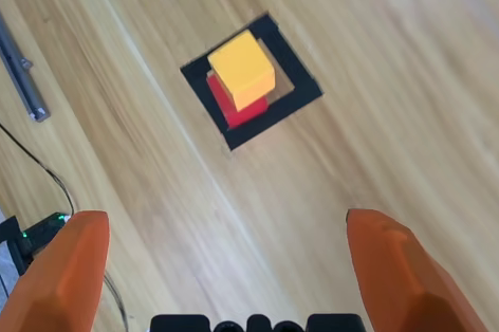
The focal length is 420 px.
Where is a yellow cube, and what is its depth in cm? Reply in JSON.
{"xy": [239, 62], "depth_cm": 32.6}
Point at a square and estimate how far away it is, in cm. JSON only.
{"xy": [305, 91], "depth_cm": 39.4}
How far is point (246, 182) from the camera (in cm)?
39.5
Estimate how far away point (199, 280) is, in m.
0.39
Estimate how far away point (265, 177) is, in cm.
39.2
